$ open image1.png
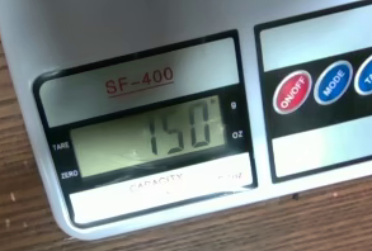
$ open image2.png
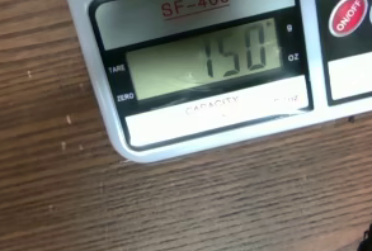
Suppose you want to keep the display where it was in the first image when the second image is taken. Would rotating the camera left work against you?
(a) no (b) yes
(b) yes
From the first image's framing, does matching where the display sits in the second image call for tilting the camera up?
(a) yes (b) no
(b) no
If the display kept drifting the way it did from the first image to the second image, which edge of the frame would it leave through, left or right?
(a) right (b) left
(a) right
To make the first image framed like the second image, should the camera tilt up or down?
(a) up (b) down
(b) down
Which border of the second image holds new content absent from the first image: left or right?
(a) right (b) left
(b) left
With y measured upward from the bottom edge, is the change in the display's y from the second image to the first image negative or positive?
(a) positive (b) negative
(b) negative
